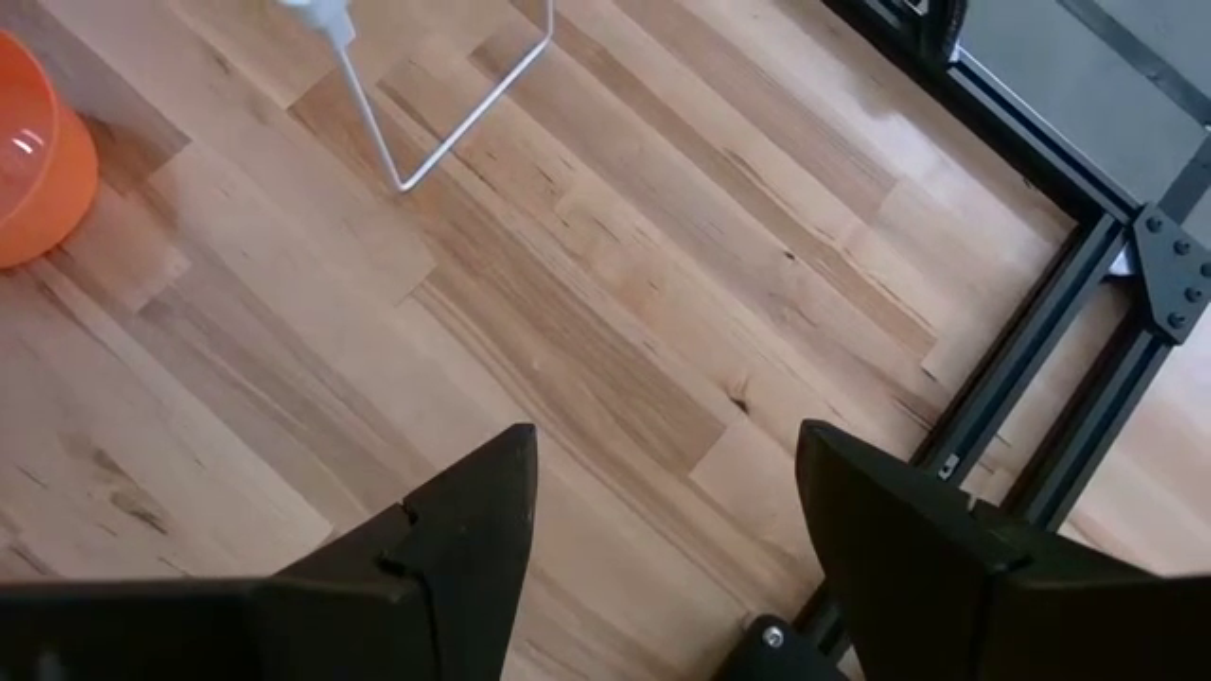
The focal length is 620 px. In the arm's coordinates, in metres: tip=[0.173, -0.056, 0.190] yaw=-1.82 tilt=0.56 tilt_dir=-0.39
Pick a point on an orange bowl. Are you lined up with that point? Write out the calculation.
Orange bowl: pixel (40, 214)
Spot straight below the gripper: (604, 456)
Error right in the picture ≈ -0.255 m
Error up in the picture ≈ 0.105 m
Picture right, in the arm's axes = (cos(yaw), sin(yaw)) = (cos(-1.82), sin(-1.82)) = (-0.247, -0.969)
Picture up, in the arm's axes = (-sin(yaw), cos(yaw)) = (0.969, -0.247)
Move = error right × picture right + error up × picture up = -0.255 × (-0.247, -0.969) + 0.105 × (0.969, -0.247) = (0.165, 0.221) m
Goal = tip + move = (0.173, -0.056) + (0.165, 0.221) = (0.338, 0.165) m
Length of the move = √(0.165² + 0.221²) = 0.276 m
Lined up (within 0.02 m)? 0.276 ≥ 0.02, so no
